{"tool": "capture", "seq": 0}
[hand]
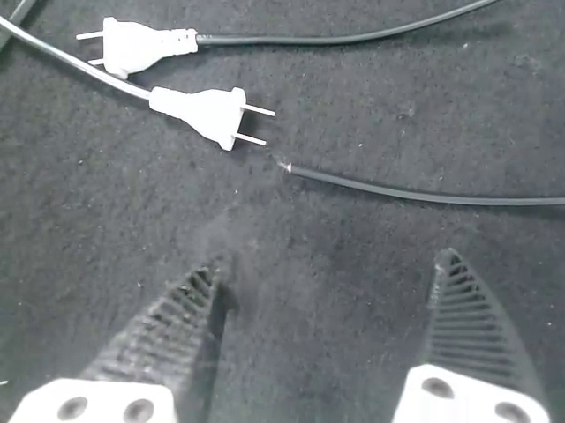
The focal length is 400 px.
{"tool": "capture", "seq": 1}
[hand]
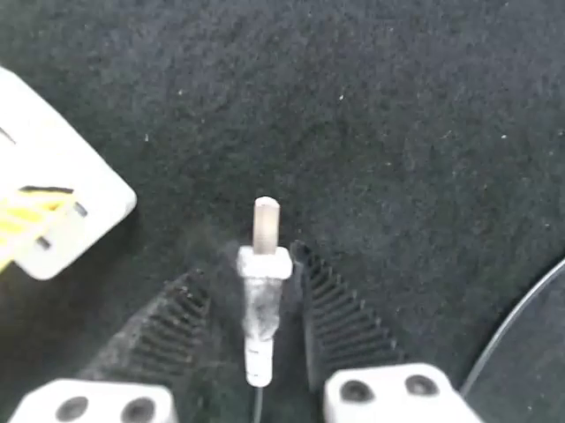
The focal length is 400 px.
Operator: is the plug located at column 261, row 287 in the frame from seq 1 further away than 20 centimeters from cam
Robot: Nope.
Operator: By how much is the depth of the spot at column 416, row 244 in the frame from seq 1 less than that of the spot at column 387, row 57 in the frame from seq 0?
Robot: 4.0 centimeters.
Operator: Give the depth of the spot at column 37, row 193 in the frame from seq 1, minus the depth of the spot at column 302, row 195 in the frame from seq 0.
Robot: -7.9 centimeters.
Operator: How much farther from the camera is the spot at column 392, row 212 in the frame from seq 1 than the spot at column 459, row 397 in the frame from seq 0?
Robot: 5.3 centimeters.
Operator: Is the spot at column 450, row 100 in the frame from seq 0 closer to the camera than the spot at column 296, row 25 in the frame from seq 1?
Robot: Nope.
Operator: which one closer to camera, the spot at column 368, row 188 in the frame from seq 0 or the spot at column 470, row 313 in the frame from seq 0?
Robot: The spot at column 470, row 313 in the frame from seq 0.
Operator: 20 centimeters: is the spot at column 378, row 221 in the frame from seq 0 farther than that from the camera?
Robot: Nope.
